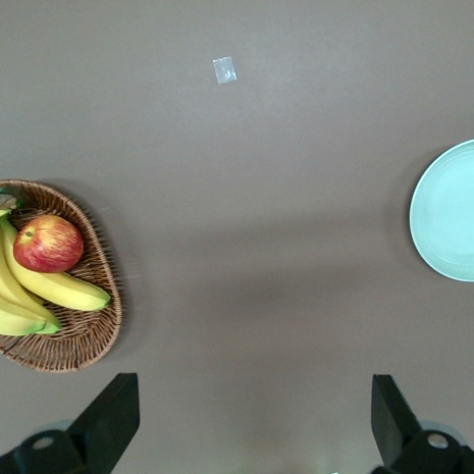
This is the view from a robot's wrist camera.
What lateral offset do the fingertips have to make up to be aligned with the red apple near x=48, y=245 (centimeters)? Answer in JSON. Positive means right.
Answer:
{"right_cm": -27.6}
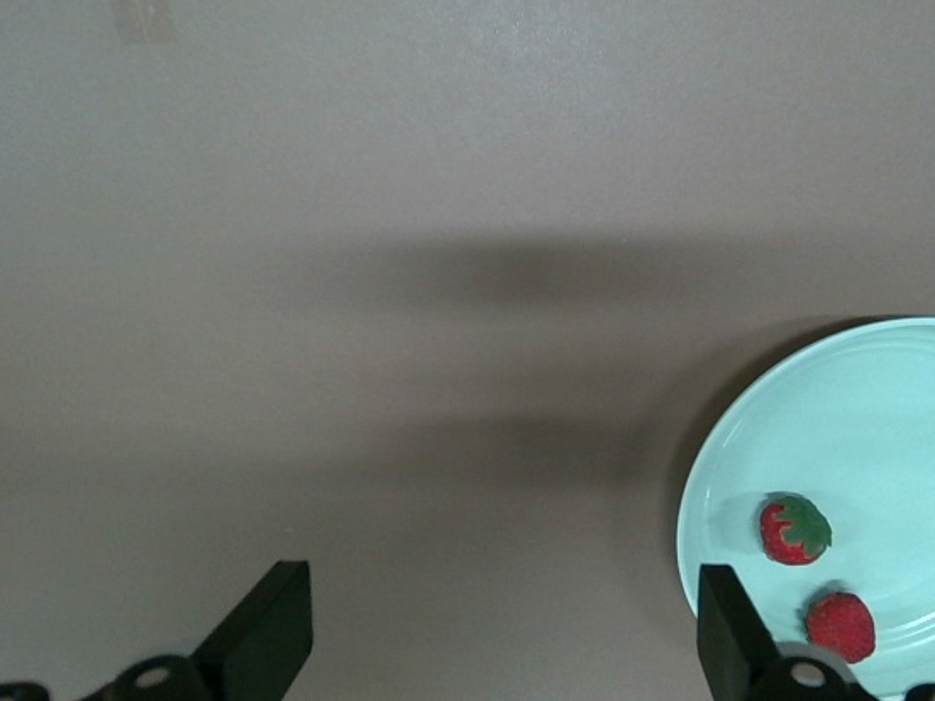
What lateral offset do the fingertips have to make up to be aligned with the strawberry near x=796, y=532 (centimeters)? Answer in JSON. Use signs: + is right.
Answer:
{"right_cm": 12.2}
